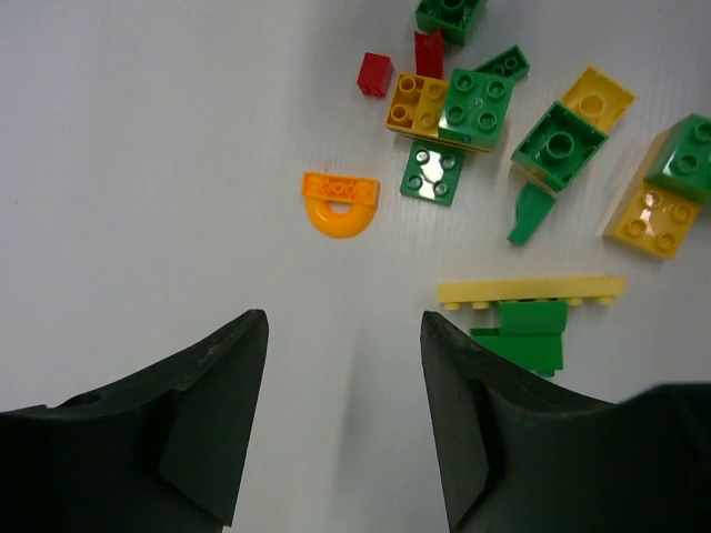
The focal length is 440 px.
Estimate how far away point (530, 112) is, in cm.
25.4
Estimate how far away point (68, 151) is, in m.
0.324
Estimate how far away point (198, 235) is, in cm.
30.2
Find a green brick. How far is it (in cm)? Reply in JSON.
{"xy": [433, 171], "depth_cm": 26.0}
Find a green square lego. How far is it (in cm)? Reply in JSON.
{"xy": [561, 143], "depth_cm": 22.0}
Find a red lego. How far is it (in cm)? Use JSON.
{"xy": [376, 71], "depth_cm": 25.9}
